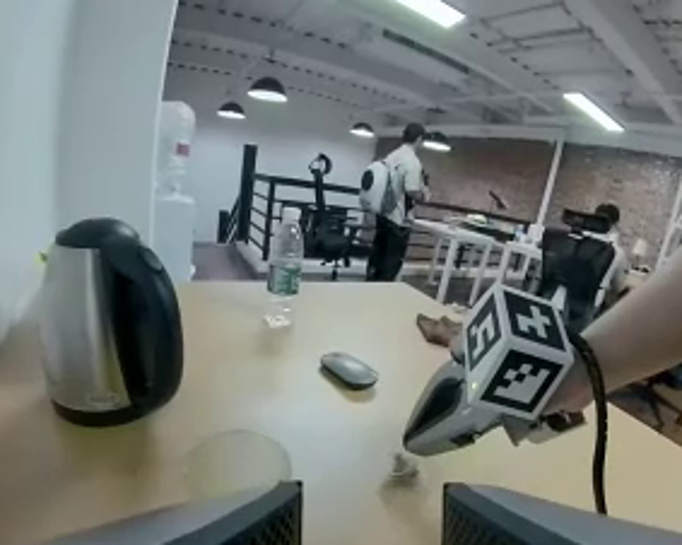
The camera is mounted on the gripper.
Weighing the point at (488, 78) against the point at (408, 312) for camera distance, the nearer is the point at (408, 312).
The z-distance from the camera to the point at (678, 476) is 37 cm.
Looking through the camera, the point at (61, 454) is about 31 cm away.
